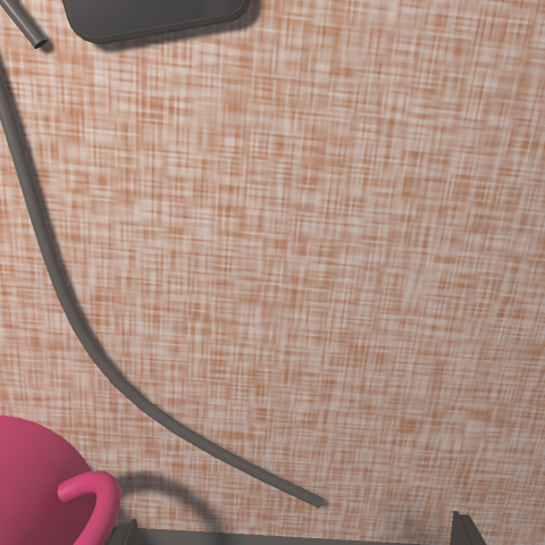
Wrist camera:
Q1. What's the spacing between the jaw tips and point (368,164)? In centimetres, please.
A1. 14.8 cm

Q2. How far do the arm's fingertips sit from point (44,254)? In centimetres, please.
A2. 16.3 cm

